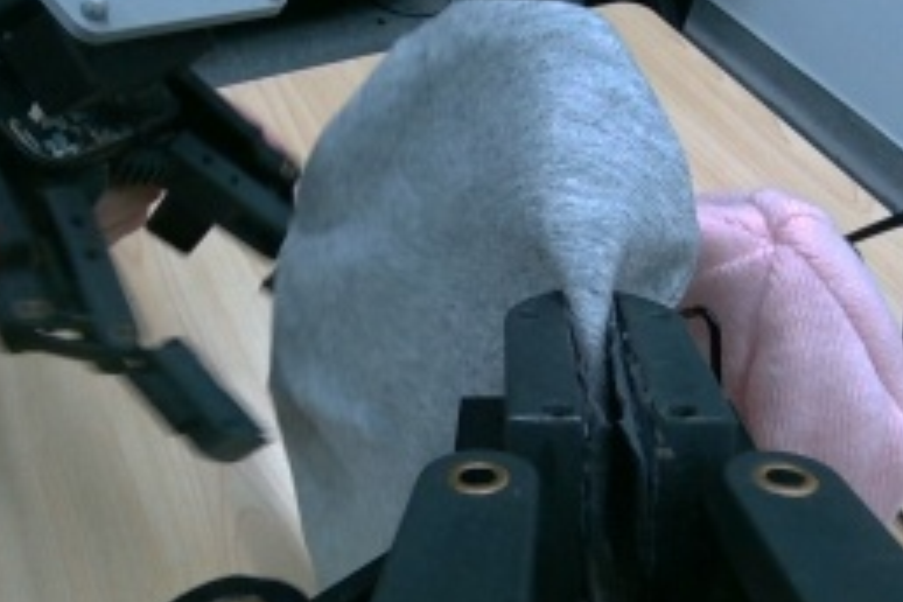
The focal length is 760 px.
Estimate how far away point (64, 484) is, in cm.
34.3
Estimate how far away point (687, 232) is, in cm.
13.6
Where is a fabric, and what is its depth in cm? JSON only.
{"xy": [817, 365], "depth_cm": 21.8}
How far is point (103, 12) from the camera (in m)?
0.18
